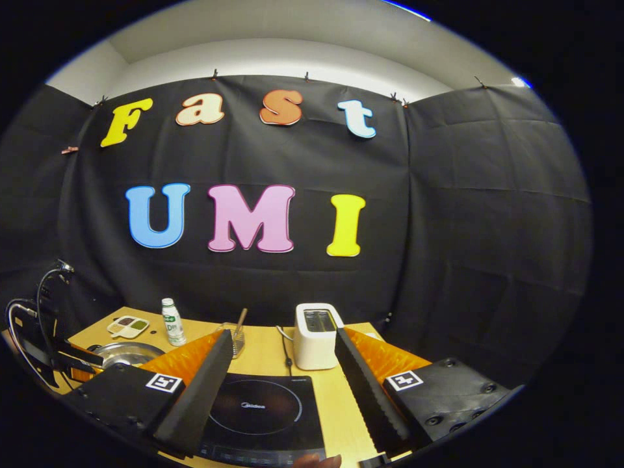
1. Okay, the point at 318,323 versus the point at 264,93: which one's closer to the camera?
The point at 318,323.
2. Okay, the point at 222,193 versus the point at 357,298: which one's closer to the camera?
The point at 222,193.
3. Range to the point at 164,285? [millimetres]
About 756 mm.
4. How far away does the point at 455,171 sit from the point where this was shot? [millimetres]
About 765 mm.
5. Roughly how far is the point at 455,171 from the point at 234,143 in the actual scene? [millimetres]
About 1021 mm.
